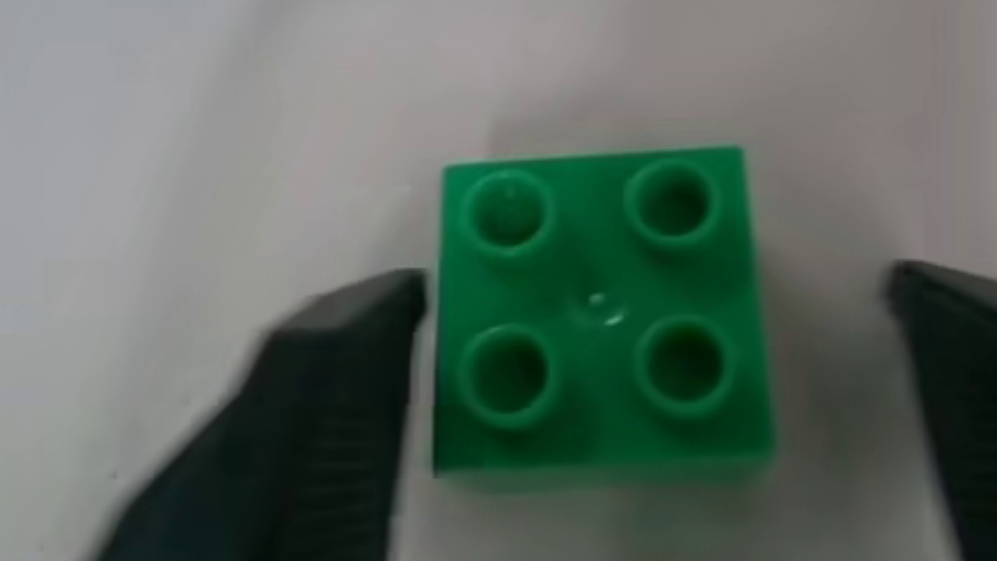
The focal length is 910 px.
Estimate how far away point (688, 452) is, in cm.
8.6
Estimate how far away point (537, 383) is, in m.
0.09
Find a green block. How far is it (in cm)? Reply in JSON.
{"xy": [597, 280], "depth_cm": 9.2}
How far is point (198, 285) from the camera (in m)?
0.12
